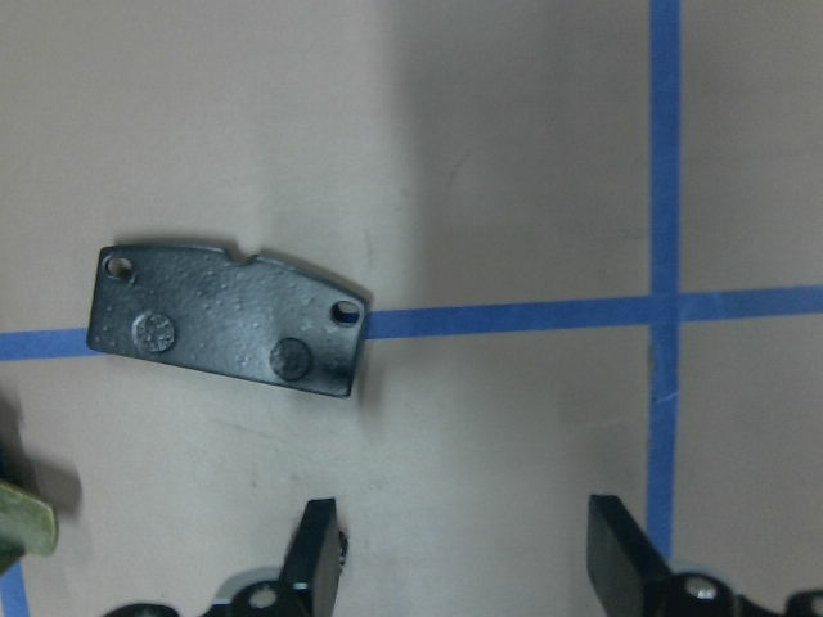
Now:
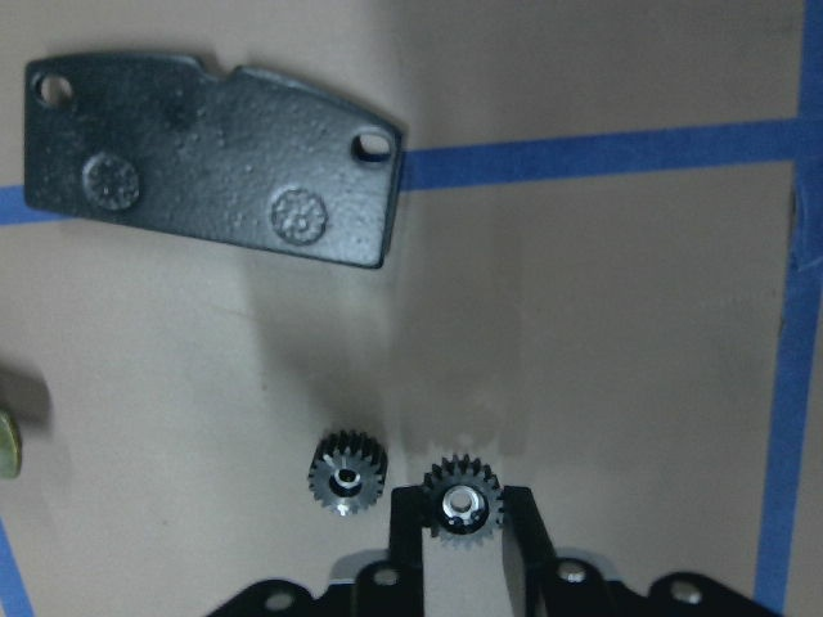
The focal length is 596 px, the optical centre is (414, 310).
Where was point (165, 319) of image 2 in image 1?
[181, 430]
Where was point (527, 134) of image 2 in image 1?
[458, 303]
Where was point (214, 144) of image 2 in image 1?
[232, 308]
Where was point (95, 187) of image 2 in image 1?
[141, 335]
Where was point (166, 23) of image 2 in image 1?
[202, 220]
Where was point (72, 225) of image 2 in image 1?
[116, 358]
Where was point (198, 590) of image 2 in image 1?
out of view
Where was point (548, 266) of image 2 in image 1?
[474, 396]
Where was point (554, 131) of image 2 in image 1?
[477, 301]
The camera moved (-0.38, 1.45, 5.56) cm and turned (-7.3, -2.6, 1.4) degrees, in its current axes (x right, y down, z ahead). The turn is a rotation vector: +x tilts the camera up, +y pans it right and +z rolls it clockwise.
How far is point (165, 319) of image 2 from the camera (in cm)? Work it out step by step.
Same point in image 1: (181, 430)
Lens distortion: small
Without the rotation = (181, 430) rotated by (7.3, 2.6, -1.4) degrees = (217, 356)
Parallax in x = 217 - 165 = 52 px
Pixels from centre = 217 - 414 = -197 px
Depth = (focal length * move right - pixels from centre * move ahead) / parallax = (596 * (-0.38) - (-197) * 5.56) / 52 = (-226.48 - (-1095.32)) / 52 = 868.84 / 52 = 16.7 cm
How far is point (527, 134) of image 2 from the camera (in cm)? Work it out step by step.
Same point in image 1: (458, 303)
Lens distortion: small
Without the rotation = (458, 303) rotated by (7.3, 2.6, -1.4) degrees = (485, 225)
Parallax in y = 225 - 134 = 91 px
Pixels from centre = 225 - 310 = -85 px
Depth = (focal length * move down - pixels from centre * move ahead) / parallax = (596 * 1.45 - (-85) * 5.56) / 91 = (864.2 - (-472.6)) / 91 = 1336.8 / 91 = 14.7 cm
